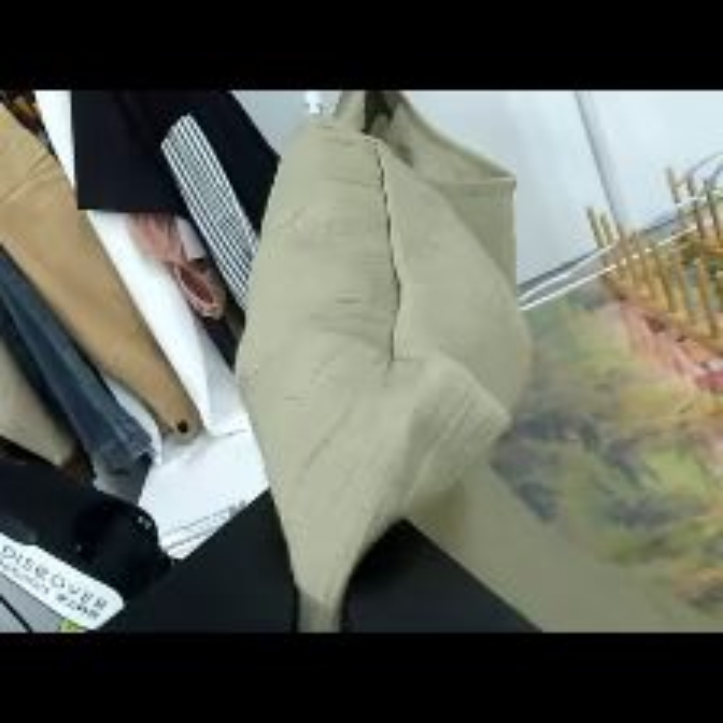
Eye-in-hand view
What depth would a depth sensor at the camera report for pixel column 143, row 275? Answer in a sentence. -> Pixel column 143, row 275 is at a depth of 1.059 m.
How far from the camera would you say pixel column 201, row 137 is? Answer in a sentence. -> Pixel column 201, row 137 appears at a camera distance of 0.986 m.
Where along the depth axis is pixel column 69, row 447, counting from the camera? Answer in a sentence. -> By my estimate, pixel column 69, row 447 is 1.189 m from the camera.
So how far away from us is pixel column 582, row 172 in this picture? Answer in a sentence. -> The distance from the camera to pixel column 582, row 172 is 1.142 m.
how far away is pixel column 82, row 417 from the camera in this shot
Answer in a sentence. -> The picture puts pixel column 82, row 417 at a depth of 1.155 m.
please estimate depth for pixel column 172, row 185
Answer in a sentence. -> In camera coordinates, pixel column 172, row 185 has a depth of 1.023 m.
